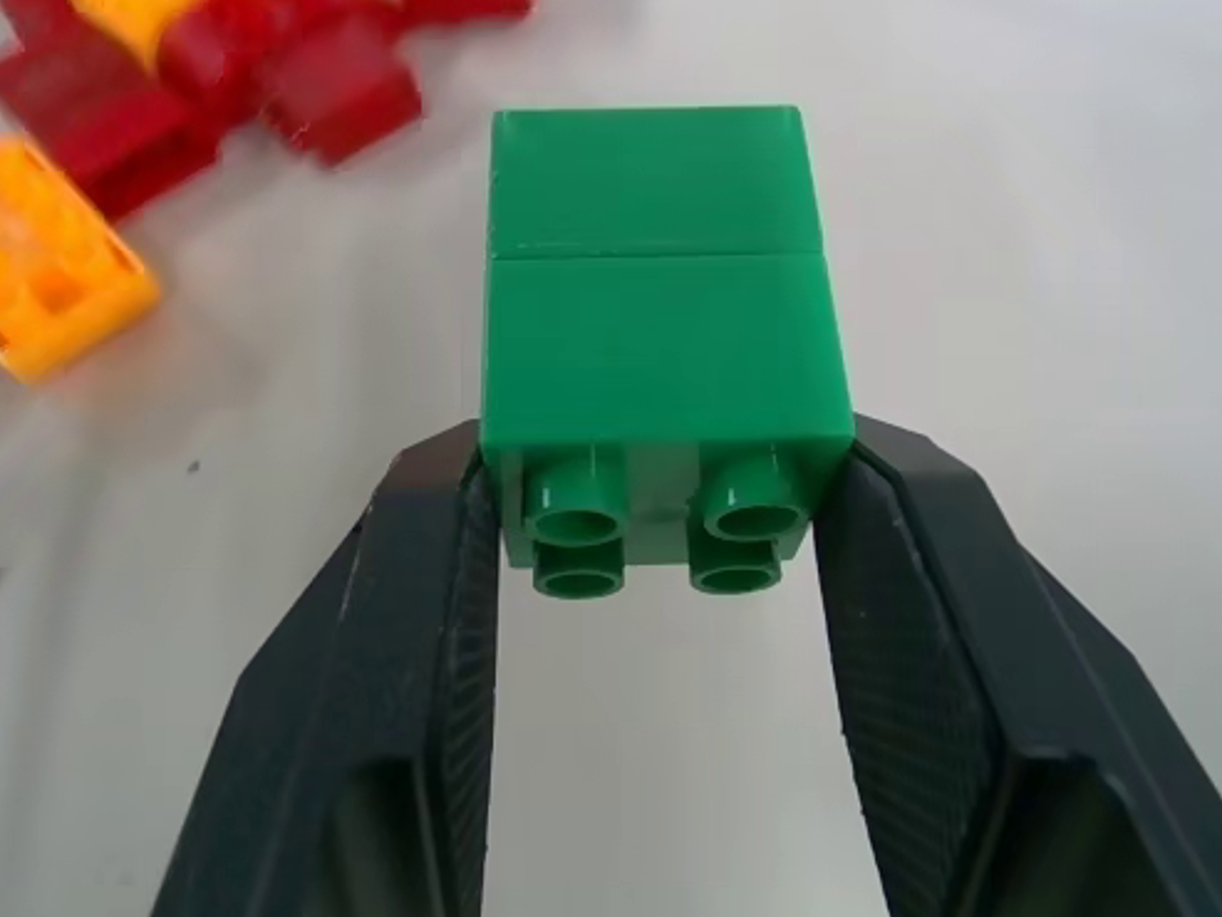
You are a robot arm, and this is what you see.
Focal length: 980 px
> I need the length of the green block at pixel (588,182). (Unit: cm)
3.2
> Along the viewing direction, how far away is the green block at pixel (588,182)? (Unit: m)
0.098
